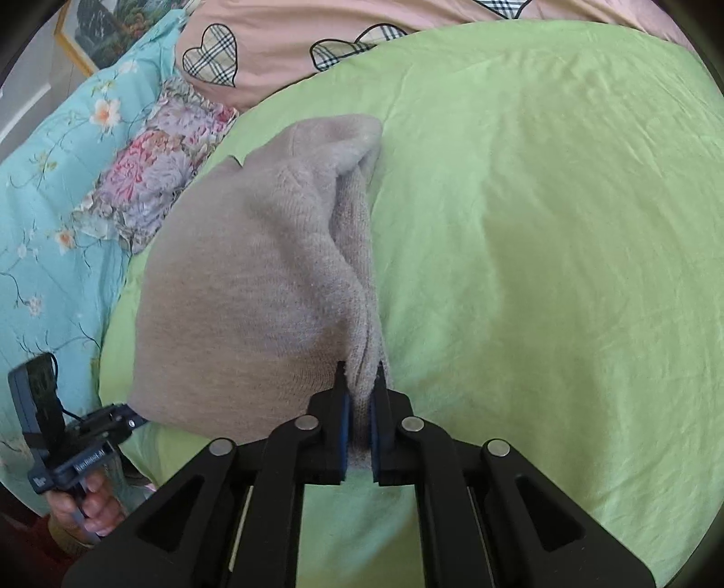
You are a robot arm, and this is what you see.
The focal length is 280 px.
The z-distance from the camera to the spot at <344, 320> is 11.6 cm.
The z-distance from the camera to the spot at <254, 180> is 15.8 cm.
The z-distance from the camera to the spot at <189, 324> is 15.0 cm.
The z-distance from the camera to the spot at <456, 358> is 12.2 cm.
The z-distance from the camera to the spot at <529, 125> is 17.3 cm.
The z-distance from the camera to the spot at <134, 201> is 44.0 cm.
